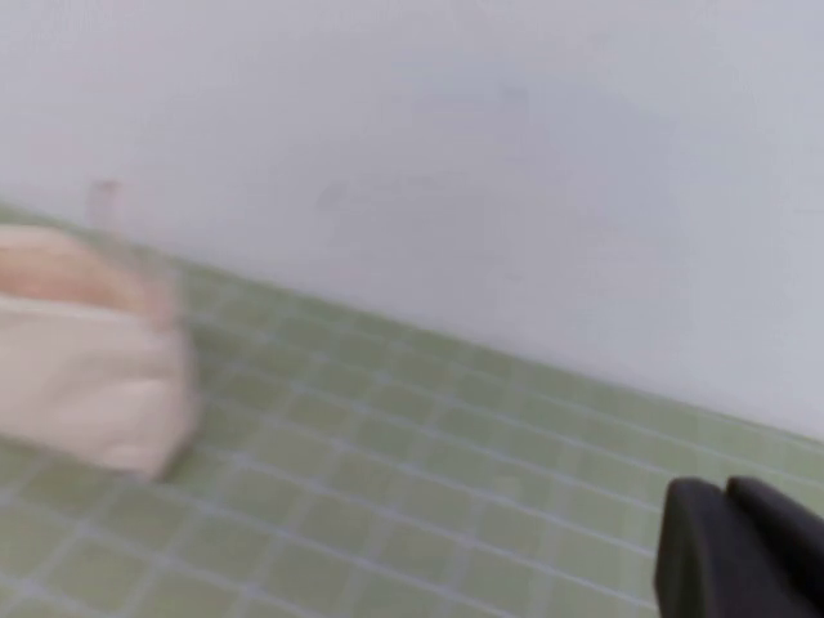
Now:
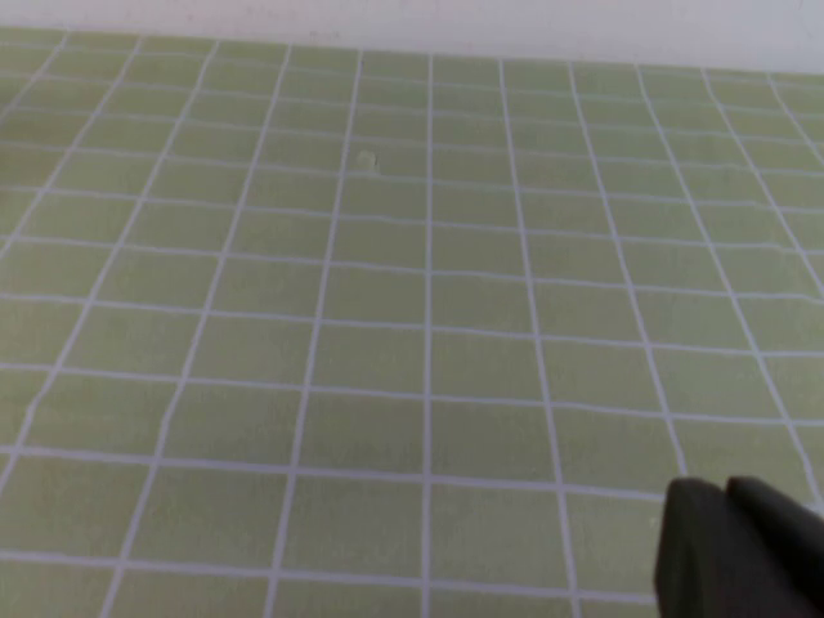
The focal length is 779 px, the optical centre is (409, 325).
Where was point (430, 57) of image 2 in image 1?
[592, 382]
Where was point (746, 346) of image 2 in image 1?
out of view
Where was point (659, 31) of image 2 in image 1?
[813, 410]
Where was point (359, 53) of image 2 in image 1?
[530, 364]
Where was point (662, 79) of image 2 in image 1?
[809, 454]
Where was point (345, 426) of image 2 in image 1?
out of view
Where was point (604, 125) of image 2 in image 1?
hidden
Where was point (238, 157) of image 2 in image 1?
[408, 458]
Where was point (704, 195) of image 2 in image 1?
out of view
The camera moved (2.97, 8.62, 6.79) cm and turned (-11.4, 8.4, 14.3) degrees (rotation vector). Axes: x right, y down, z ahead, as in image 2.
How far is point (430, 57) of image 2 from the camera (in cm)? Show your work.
Match in image 1: (592, 382)
Lens distortion: small
Without the rotation = (592, 382) rotated by (11.4, -8.4, -14.3) degrees = (466, 196)
Shift in y = 196 - 57 = 139 px
Pixels from centre = 196 - 325 = -129 px
Depth = (focal length × move down - pixels from centre × move ahead) / shift = (779 × 8.62 - (-129) × 6.79) / 139 = (6714.98 - (-875.91)) / 139 = 7590.89 / 139 = 54.6 cm
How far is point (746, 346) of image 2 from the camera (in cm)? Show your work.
Match in image 1: out of view, so can't triangulate
Estimated depth ≈ 36.2 cm
